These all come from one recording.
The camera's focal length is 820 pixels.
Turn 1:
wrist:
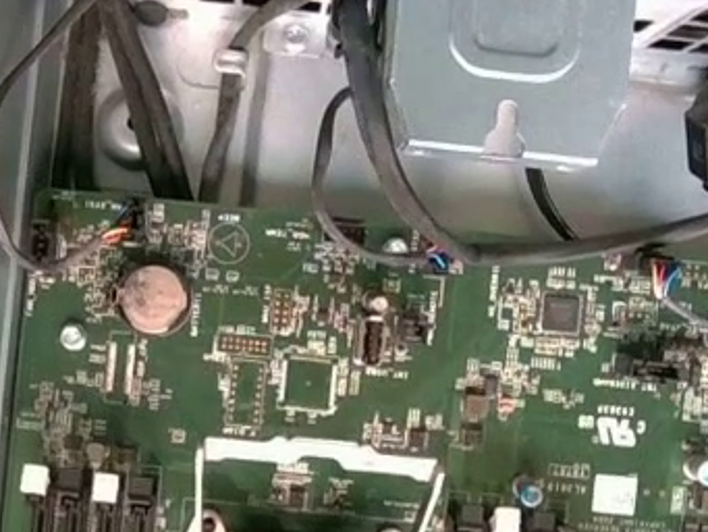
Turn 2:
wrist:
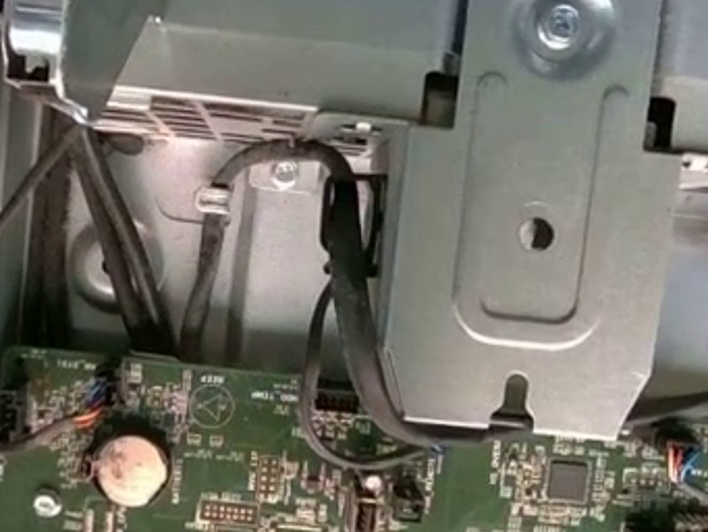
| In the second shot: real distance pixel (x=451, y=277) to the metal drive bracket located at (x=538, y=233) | 0.7 inches |
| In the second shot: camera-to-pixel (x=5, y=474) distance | 8.8 inches |
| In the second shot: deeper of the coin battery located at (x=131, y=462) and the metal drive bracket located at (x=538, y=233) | The coin battery |
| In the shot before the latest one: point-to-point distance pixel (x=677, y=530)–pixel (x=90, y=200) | 8.1 inches |
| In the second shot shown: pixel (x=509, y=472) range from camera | 9.3 inches |
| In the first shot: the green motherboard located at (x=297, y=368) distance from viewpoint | 9.8 inches |
